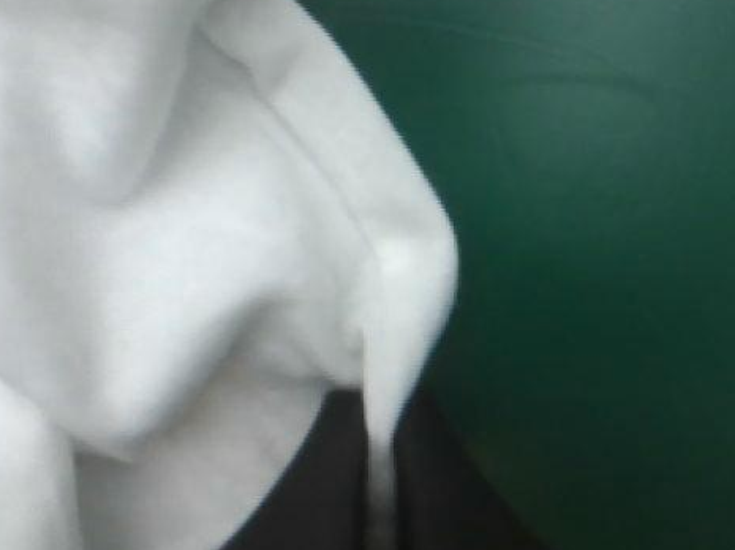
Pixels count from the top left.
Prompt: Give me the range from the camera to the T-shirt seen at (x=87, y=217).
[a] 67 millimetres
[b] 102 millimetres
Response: [b]

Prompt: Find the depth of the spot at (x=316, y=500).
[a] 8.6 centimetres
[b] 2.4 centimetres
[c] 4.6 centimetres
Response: [a]

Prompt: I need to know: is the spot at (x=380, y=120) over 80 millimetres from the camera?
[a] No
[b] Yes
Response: [b]

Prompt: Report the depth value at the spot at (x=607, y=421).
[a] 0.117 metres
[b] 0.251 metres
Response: [a]

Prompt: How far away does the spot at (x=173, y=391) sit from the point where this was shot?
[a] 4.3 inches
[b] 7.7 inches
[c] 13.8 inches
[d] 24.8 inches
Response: [a]

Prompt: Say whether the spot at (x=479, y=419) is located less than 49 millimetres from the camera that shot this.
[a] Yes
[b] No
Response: [b]

